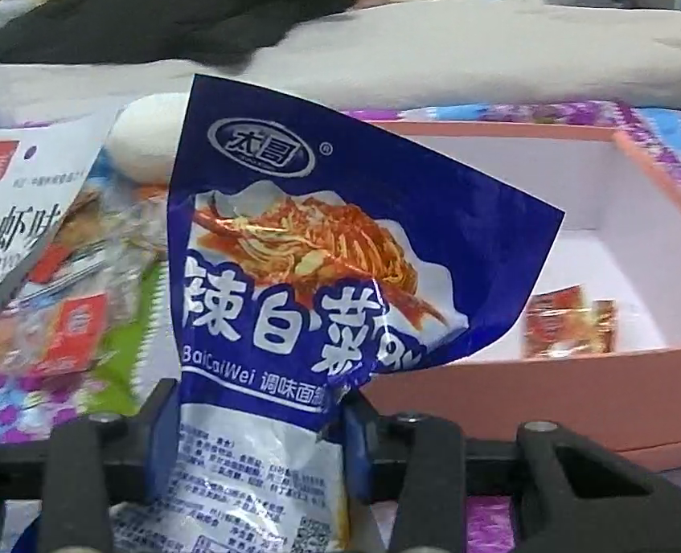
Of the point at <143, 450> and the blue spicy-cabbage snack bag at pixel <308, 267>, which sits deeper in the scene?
the blue spicy-cabbage snack bag at pixel <308, 267>
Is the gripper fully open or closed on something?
Closed on a packet
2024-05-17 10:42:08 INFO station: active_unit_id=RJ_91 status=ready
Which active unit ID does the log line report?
RJ_91
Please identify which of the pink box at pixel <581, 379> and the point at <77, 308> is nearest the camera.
the pink box at pixel <581, 379>
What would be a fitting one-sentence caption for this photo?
A gripper holds up a snack packet in front of an open box and other packaged snacks.
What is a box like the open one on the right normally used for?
Storing or carrying things
